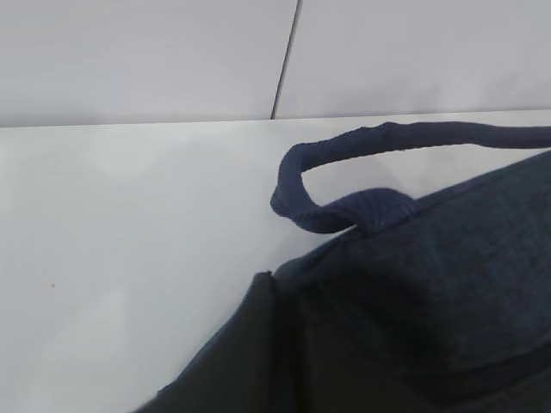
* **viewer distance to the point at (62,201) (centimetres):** 29.9
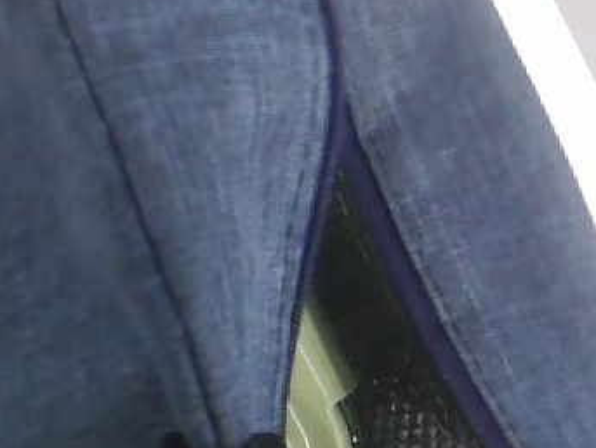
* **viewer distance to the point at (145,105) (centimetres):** 9.8
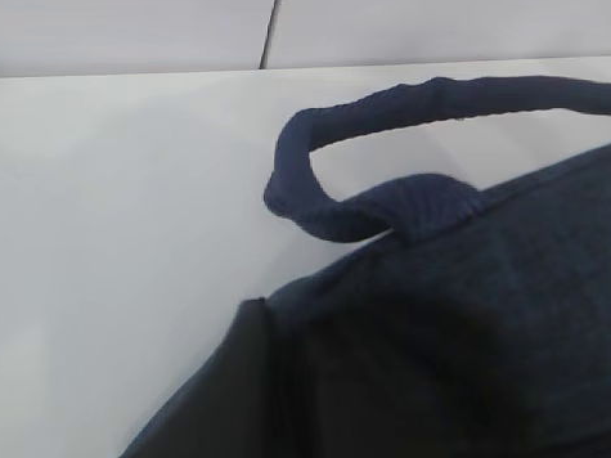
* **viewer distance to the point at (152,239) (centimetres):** 30.3
